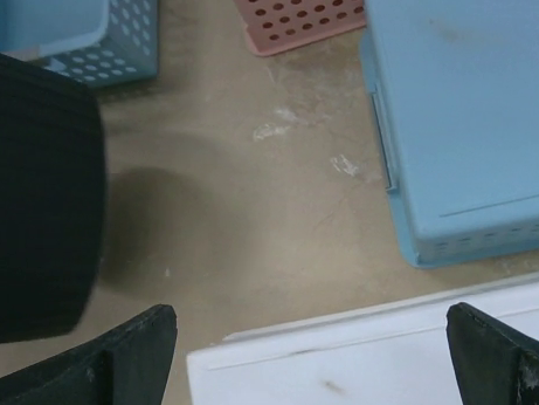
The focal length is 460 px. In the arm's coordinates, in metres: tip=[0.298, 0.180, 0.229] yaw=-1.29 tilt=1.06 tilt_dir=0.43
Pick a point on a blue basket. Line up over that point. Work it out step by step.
Blue basket: pixel (115, 20)
Spot straight below the gripper: (369, 321)
Error right in the picture ≈ -0.196 m
Error up in the picture ≈ 0.240 m
Picture right, in the arm's axes = (cos(yaw), sin(yaw)) = (cos(-1.29), sin(-1.29)) = (0.277, -0.961)
Picture up, in the arm's axes = (-sin(yaw), cos(yaw)) = (0.961, 0.277)
Move = error right × picture right + error up × picture up = -0.196 × (0.277, -0.961) + 0.240 × (0.961, 0.277) = (0.176, 0.255) m
Target = tip + move = (0.298, 0.180) + (0.176, 0.255) = (0.474, 0.435) m
Length of the move = √(0.176² + 0.255²) = 0.310 m
Lined up to begin with (within 0.02 m)? 0.310 ≥ 0.02, so no
